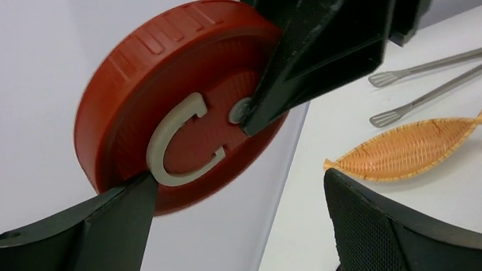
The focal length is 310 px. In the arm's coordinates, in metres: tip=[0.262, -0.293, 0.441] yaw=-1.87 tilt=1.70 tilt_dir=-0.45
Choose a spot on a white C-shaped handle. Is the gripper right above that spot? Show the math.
White C-shaped handle: at (193, 107)
Spot straight below the gripper: (238, 177)
Gap right in the picture ≈ 0.017 m (measured in the arm's xy plane; from this camera angle, the point appears left of the landing spot)
Gap up in the picture ≈ 0.004 m
Picture right, in the arm's axes = (cos(yaw), sin(yaw)) = (cos(-1.87), sin(-1.87)) = (-0.295, -0.956)
Picture up, in the arm's axes = (-sin(yaw), cos(yaw)) = (0.956, -0.295)
Move = gap right · picture right + gap up · picture up = 0.017 · (-0.295, -0.956) + 0.004 · (0.956, -0.295) = (-0.001, -0.017) m
Goal = tip + move = (0.262, -0.293) + (-0.001, -0.017) = (0.261, -0.310) m
Distance to move = √((-0.001)² + (-0.017)²) = 0.017 m
Lined up (within 0.02 m)? 0.017 < 0.02, so yes
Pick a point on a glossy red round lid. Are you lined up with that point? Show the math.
Glossy red round lid: at (194, 60)
Spot straight below the gripper: (238, 177)
Gap right in the picture ≈ 0.035 m (measured in the arm's xy plane; from this camera angle, the point appears left of the landing spot)
Gap up in the picture ≈ 0.006 m
Picture right, in the arm's axes = (cos(yaw), sin(yaw)) = (cos(-1.87), sin(-1.87)) = (-0.295, -0.956)
Picture up, in the arm's axes = (-sin(yaw), cos(yaw)) = (0.956, -0.295)
Move = gap right · picture right + gap up · picture up = 0.035 · (-0.295, -0.956) + 0.006 · (0.956, -0.295) = (-0.005, -0.035) m
Goal = tip + move = (0.262, -0.293) + (-0.005, -0.035) = (0.257, -0.328) m
Distance to move = √((-0.005)² + (-0.035)²) = 0.035 m
Lined up (within 0.02 m)? 0.035 ≥ 0.02, so no
